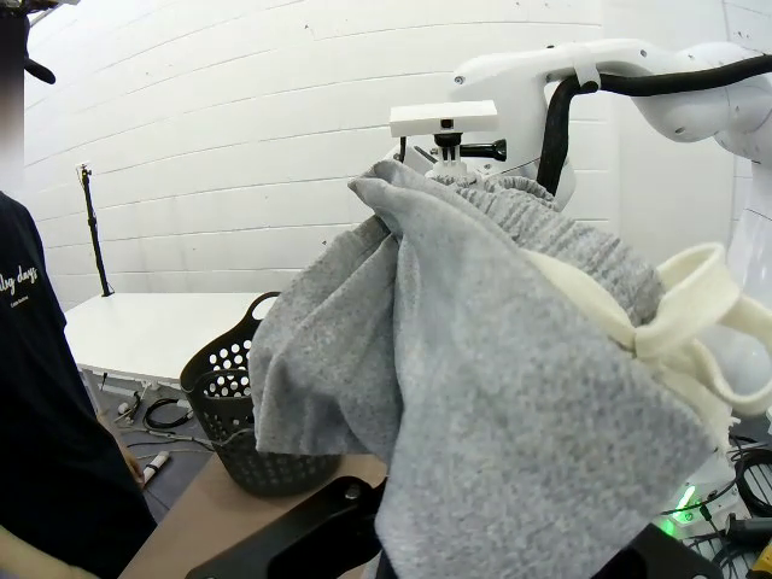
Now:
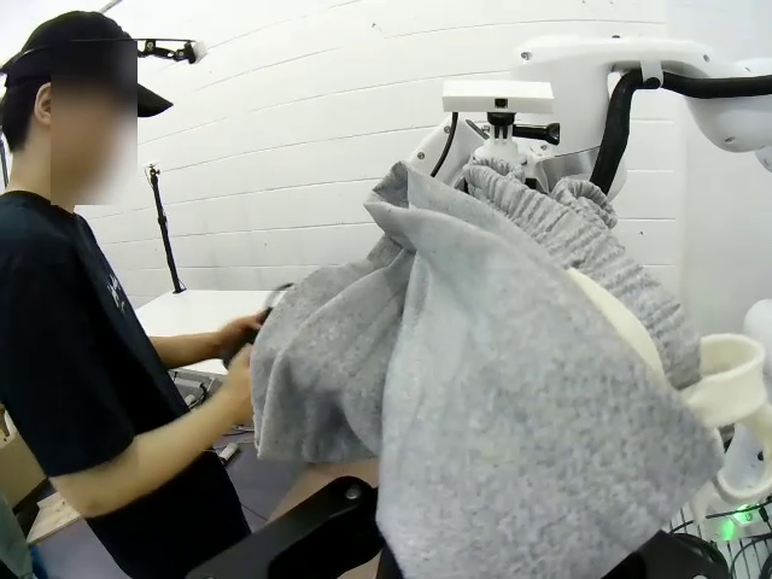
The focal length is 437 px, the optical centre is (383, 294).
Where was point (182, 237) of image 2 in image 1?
[112, 241]
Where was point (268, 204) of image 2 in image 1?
[197, 207]
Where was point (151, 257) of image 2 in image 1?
[84, 262]
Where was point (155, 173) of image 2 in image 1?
[86, 173]
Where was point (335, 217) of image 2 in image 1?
[263, 220]
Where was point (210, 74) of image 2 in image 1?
[146, 76]
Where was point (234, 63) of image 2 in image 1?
[170, 64]
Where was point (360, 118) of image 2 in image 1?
[289, 120]
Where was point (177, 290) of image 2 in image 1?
[106, 293]
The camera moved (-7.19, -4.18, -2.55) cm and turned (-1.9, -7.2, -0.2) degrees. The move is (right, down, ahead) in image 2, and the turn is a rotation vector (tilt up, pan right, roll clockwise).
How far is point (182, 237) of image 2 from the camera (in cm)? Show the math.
Same point in image 1: (112, 241)
Lens distortion: too large to triangulate
Estimated depth ≈ 214.3 cm
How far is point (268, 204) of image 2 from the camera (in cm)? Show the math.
Same point in image 1: (197, 207)
Lens distortion: too large to triangulate
Estimated depth ≈ 189.2 cm
